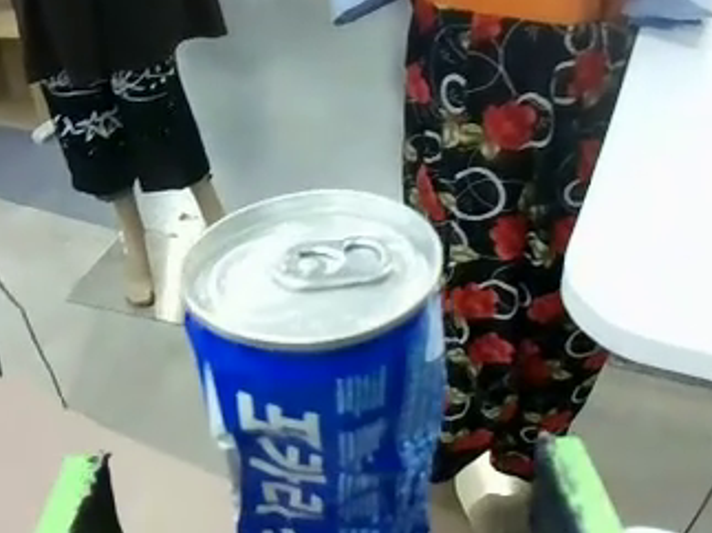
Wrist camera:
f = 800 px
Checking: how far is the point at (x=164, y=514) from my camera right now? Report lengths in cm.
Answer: 25.3
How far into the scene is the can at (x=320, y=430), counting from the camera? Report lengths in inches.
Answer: 6.0
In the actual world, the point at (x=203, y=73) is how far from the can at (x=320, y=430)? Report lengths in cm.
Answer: 289.1
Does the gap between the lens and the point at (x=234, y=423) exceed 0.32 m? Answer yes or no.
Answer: No
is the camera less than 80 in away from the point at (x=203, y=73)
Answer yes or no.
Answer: No
